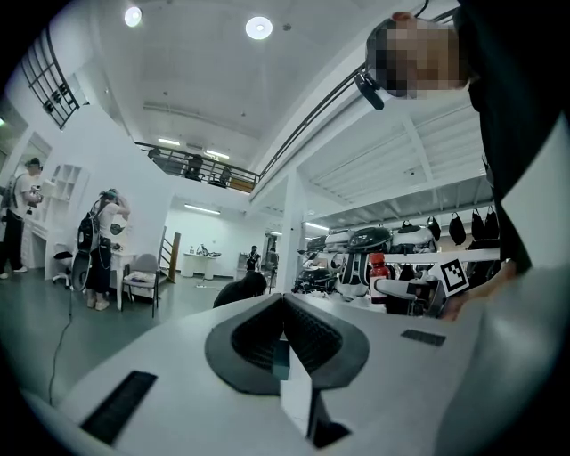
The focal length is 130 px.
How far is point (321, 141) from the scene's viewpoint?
4.539 ft

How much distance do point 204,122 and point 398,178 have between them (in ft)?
21.63

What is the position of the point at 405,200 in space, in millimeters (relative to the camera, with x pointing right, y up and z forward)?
(863, 194, 742)

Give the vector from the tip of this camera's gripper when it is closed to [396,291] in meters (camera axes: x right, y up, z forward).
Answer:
(0.166, -0.044, 0.048)

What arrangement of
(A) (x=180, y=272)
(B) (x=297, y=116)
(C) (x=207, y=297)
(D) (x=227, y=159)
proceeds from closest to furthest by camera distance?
(C) (x=207, y=297)
(B) (x=297, y=116)
(A) (x=180, y=272)
(D) (x=227, y=159)

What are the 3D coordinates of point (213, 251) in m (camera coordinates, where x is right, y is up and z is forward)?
(-2.398, -0.806, 4.301)

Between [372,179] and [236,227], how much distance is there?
4417mm

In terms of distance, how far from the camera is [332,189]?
269.4 cm

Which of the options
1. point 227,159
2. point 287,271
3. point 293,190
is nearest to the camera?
point 287,271

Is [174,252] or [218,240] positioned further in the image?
[218,240]

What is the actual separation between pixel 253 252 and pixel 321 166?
10.200 feet

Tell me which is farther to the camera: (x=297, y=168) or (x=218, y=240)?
(x=218, y=240)

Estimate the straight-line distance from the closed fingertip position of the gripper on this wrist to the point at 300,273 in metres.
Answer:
1.36

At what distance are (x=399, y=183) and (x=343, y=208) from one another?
6.587 ft

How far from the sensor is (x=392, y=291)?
6.38 inches

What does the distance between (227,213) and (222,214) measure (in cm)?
19.8

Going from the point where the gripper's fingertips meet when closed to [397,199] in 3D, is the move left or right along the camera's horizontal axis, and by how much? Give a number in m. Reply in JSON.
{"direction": "right", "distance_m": 0.787}

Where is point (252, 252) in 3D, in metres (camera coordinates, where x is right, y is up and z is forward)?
(-0.940, -0.749, 4.055)

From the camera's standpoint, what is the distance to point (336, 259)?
1.03 m

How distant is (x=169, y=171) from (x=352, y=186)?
4803mm

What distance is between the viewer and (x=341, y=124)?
44.19 inches

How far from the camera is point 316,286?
1.24 m

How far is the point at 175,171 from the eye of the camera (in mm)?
3142

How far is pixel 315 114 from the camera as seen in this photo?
2.00m

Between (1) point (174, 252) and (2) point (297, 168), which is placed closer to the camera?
(2) point (297, 168)

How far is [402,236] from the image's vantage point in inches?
28.58

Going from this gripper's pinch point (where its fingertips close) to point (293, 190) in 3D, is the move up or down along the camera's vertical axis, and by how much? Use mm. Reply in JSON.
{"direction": "up", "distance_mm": 567}
